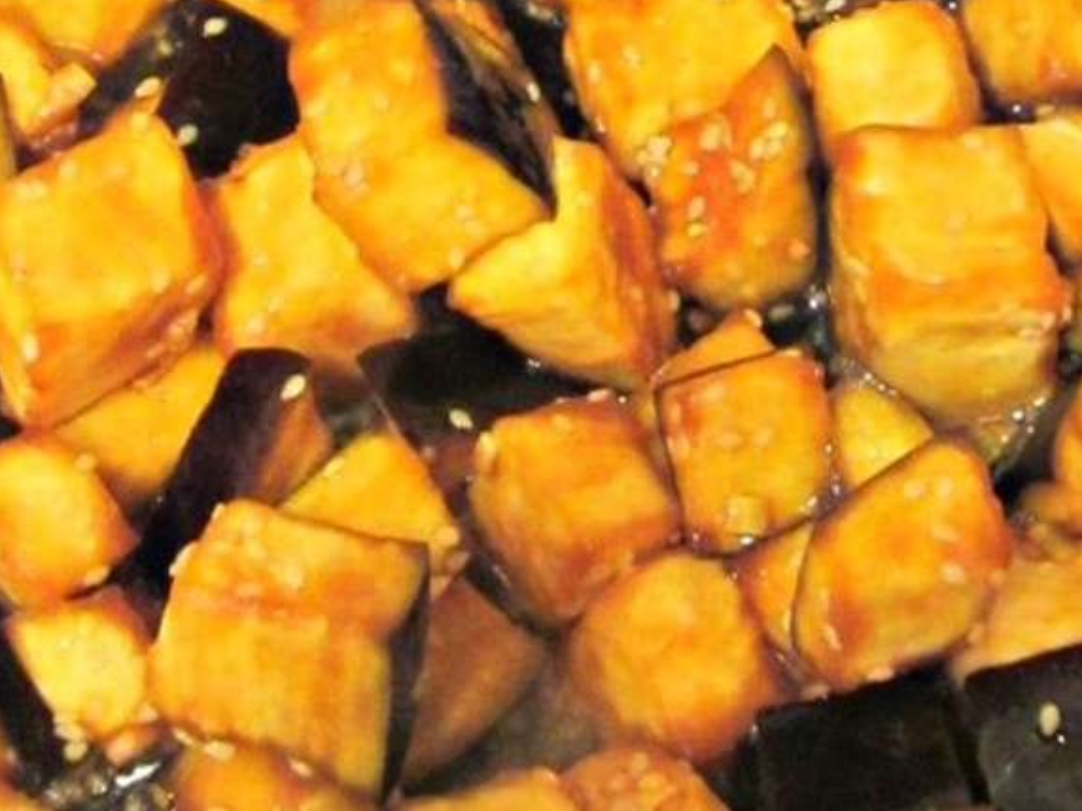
- How far away from the viewer does the diced eggplant cube located at (944, 269) sit? Answer in a sentence.
- The diced eggplant cube located at (944, 269) sits about 39.6 cm away.
- Say whether the surface at (212, 594) is located less than 22 cm from the camera that shot this. True or false?
- false
- In this picture, how far from the camera is the surface at (127, 276)? Tell me briefly.
- Somewhere near 39.7 cm.
- What's the z-distance of the surface at (666, 558) from the camera? Tell me briefly.
- Maybe 38.6 cm.
